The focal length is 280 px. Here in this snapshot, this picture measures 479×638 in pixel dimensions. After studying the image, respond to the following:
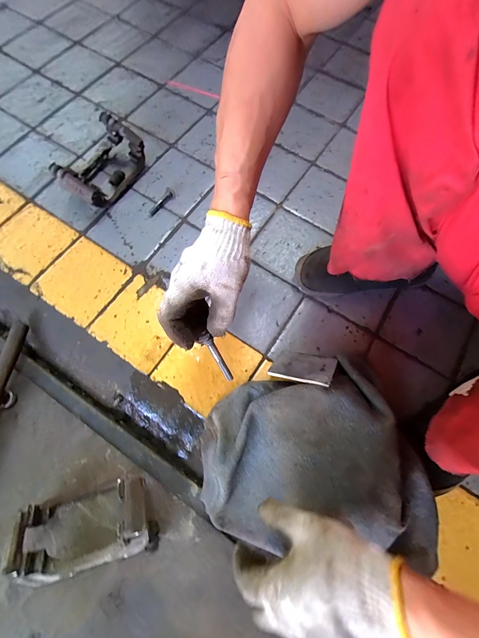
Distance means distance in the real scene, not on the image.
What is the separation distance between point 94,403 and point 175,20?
1117mm

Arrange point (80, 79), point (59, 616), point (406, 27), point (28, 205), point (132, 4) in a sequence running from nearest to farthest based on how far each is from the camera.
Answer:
point (406, 27) → point (59, 616) → point (28, 205) → point (80, 79) → point (132, 4)

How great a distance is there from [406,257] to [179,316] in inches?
14.11

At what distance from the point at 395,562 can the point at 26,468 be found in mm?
560

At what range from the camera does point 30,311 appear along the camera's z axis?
54.0cm

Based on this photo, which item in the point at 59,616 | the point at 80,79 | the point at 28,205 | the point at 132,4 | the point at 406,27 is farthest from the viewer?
the point at 132,4

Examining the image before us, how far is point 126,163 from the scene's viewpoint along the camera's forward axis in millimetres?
652

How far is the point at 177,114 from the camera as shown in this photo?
704mm

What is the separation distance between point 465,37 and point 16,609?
2.646ft

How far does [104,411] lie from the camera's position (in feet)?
1.69

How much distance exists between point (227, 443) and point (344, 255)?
348 millimetres

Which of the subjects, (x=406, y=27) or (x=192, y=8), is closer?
(x=406, y=27)

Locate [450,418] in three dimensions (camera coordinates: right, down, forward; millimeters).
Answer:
(284, 134, 373)

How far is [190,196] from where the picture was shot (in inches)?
24.67

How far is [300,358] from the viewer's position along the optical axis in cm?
48.1

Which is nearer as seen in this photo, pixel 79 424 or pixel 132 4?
pixel 79 424

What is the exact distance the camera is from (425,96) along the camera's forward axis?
0.21m

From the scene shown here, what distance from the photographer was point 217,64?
769mm

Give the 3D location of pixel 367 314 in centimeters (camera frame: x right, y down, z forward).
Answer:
(25.0, -0.9, 53.9)

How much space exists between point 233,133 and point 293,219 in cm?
33.1

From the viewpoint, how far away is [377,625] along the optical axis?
22.3 cm

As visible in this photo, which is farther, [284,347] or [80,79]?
[80,79]

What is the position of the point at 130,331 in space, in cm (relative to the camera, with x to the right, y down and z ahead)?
(-20.6, 2.4, 52.3)
